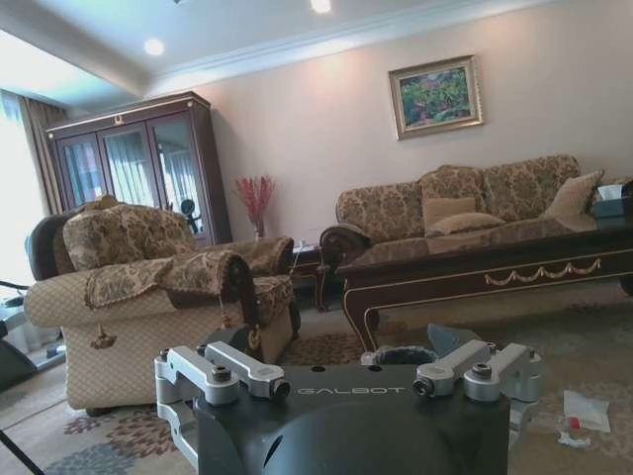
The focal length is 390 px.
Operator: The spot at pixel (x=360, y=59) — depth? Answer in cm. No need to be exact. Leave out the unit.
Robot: 369
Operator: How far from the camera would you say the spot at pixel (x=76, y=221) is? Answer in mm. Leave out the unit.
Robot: 1723
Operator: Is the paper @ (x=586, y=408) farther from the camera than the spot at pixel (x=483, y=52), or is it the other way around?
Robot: spot at pixel (x=483, y=52)
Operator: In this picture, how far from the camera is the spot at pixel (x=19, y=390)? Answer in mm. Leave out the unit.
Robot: 2355
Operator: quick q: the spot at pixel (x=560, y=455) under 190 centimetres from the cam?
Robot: Yes.
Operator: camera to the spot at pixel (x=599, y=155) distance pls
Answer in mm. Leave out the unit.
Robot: 3451
